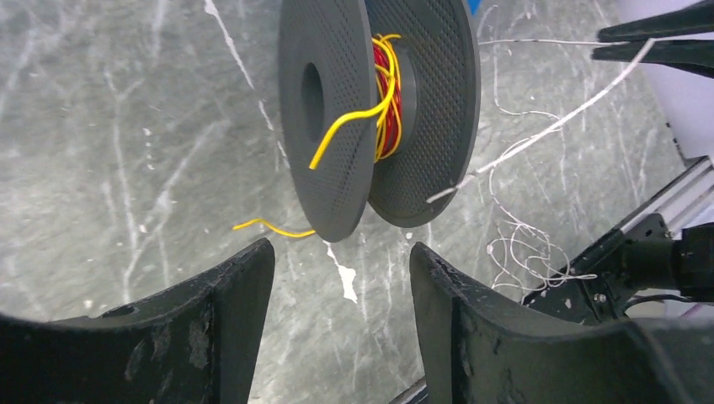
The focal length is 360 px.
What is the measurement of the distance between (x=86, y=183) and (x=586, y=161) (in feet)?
1.902

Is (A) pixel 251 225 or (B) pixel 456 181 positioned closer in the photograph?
(B) pixel 456 181

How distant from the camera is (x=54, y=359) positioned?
0.045 metres

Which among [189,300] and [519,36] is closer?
[189,300]

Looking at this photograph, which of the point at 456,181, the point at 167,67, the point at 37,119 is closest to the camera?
the point at 456,181

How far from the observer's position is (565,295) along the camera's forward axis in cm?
45.4

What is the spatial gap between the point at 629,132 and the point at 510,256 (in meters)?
0.311

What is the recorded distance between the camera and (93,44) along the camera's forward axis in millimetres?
303

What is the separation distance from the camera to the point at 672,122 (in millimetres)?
621

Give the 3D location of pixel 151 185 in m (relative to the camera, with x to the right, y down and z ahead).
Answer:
(-0.172, -0.016, 0.304)

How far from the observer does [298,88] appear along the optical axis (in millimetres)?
278

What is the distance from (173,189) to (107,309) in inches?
4.18

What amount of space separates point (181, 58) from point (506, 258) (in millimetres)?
401

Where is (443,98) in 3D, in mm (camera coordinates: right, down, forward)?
(53, -64, 220)

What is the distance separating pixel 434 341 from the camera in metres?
0.102

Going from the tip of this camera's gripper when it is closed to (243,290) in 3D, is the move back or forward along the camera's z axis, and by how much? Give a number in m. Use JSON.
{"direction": "back", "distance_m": 0.040}

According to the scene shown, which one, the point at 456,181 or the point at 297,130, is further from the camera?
the point at 297,130

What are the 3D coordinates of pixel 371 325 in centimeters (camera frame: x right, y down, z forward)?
(1.5, 11.9, 35.8)

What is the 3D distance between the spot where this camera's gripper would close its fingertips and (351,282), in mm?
215

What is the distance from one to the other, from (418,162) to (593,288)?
361 millimetres

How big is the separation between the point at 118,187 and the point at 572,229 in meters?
0.513

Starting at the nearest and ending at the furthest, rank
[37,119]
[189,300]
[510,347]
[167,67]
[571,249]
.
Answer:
[510,347] < [189,300] < [37,119] < [167,67] < [571,249]

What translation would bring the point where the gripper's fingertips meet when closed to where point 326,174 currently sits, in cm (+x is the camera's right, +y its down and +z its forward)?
(-1.4, -3.7, 9.3)

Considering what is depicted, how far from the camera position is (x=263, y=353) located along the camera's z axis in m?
0.318

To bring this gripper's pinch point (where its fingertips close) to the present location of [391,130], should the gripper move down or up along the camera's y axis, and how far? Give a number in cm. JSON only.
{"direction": "up", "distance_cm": 6.7}

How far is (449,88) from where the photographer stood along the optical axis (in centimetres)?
21.4

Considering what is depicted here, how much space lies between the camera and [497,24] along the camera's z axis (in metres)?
0.477
